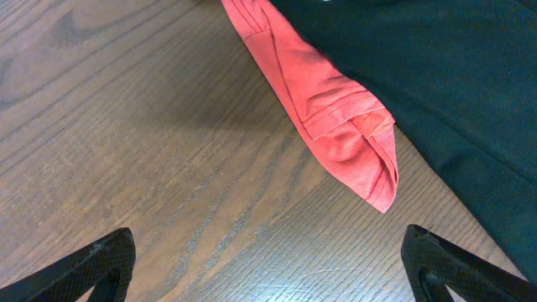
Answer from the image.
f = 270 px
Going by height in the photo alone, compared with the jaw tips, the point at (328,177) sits higher.
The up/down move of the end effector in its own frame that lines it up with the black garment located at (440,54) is 2.0in up.
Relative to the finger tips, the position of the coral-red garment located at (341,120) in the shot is higher.
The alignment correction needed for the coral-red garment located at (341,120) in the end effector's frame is 2.3in right and 0.2in up.
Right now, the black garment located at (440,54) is 9.0in from the gripper tips.
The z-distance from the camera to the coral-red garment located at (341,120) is 8.4in.
